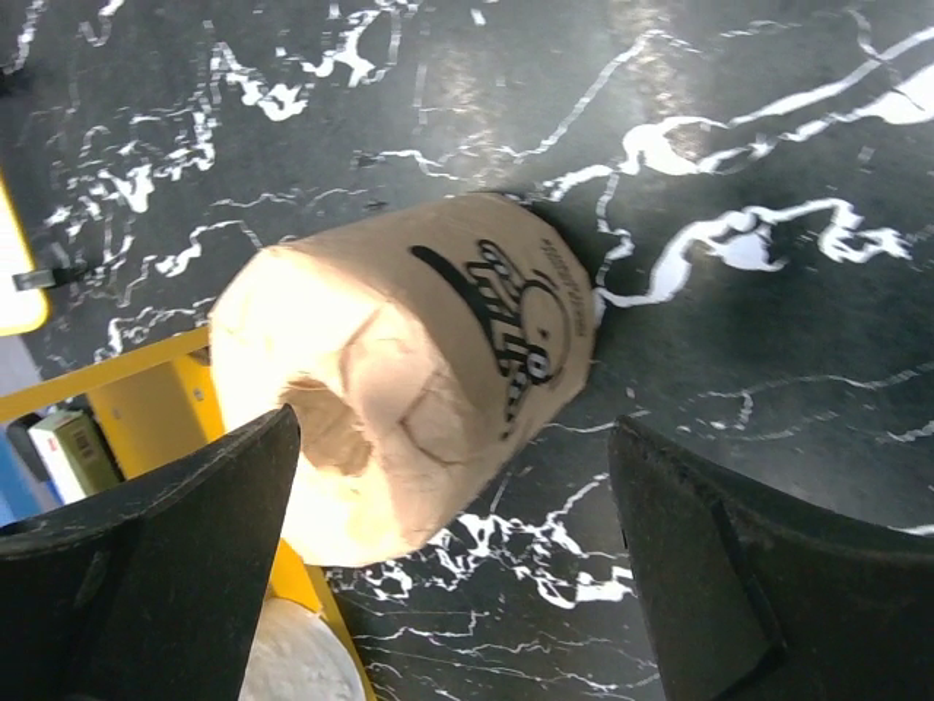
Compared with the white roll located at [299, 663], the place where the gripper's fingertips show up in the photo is higher.
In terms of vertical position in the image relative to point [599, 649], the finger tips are further up.
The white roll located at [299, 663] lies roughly 314 millimeters from the fingertips.
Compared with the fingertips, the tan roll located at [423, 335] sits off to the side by 6 millimeters to the left.
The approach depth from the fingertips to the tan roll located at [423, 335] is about 14 millimeters.
